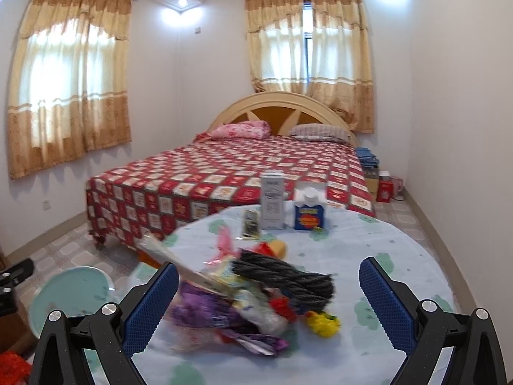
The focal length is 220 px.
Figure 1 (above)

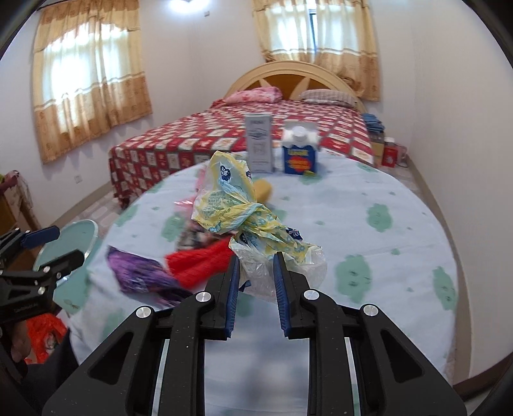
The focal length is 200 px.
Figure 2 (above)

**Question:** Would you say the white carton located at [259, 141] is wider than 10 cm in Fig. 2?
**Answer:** no

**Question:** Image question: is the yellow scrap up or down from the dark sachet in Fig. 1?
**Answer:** down

